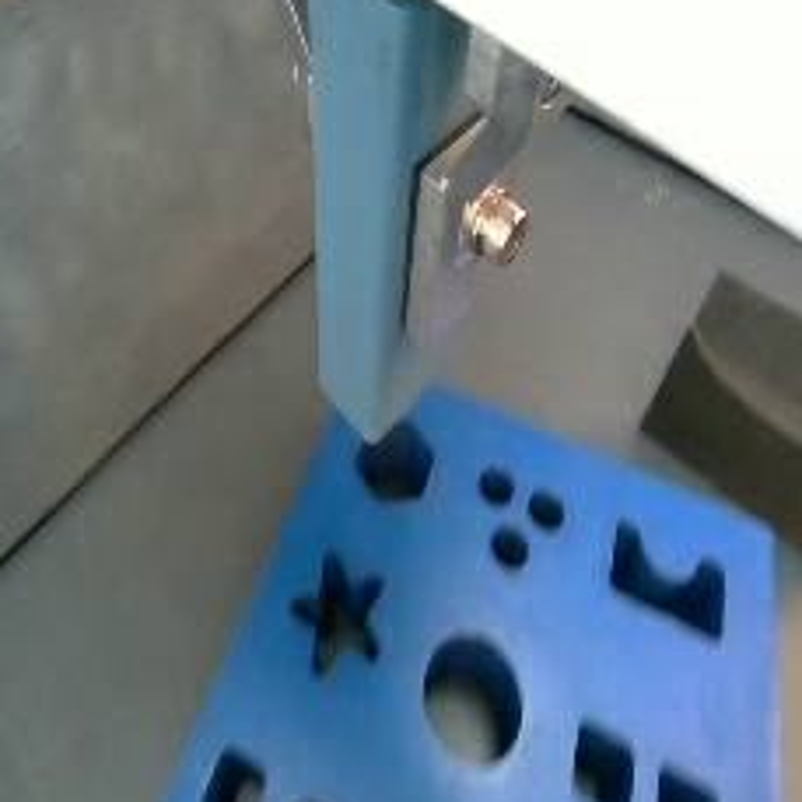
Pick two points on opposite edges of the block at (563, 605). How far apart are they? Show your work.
Actual size ≈ 24.7 cm
Edges: (250, 605), (775, 605)
Size in the image = 775 - 250 = 525 px
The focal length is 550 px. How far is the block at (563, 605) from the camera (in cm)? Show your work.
Distance = focal length * actual size / size in the image = 550 * 24.7 / 525 = 25.9 cm
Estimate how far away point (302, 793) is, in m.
0.223
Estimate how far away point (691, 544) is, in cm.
27.1
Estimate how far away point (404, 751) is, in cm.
23.0
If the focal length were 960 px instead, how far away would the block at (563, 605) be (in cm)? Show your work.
Distance = focal length * actual size / size in the image = 960 * 24.7 / 525 = 45.2 cm
